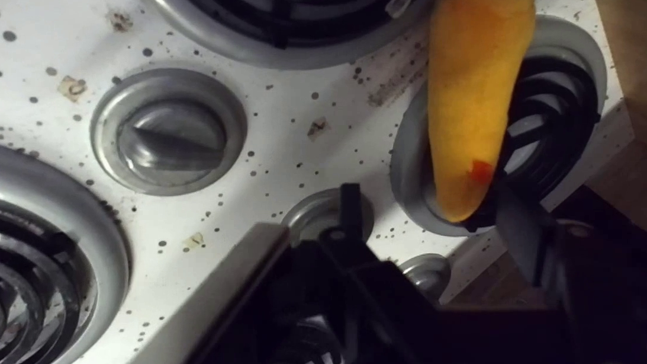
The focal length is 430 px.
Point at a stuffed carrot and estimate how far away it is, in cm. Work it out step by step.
Position in the image: (479, 88)
Edges: (428, 82), (509, 105)
Apparent size = √((509 − 428)² + (105 − 82)²) = 84 px
Real size ≈ 3.3 cm
Depth = focal length × real size / apparent size = 430 × 3.3 / 84 = 16.9 cm
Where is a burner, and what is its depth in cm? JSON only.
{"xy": [556, 107], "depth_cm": 23.2}
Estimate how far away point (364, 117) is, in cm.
20.0
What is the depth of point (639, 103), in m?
0.27
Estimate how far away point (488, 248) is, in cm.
31.0
